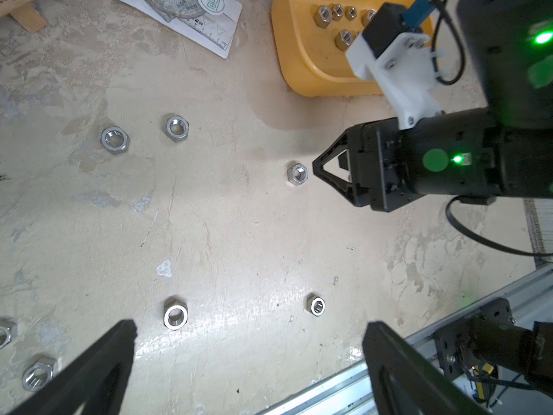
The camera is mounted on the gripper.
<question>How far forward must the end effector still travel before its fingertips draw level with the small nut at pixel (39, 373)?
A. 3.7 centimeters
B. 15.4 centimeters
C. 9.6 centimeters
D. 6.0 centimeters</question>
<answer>D. 6.0 centimeters</answer>
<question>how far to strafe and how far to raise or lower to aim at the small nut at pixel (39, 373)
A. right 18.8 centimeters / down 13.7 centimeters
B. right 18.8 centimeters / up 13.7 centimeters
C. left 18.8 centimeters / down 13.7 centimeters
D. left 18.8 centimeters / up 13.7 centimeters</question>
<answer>C. left 18.8 centimeters / down 13.7 centimeters</answer>
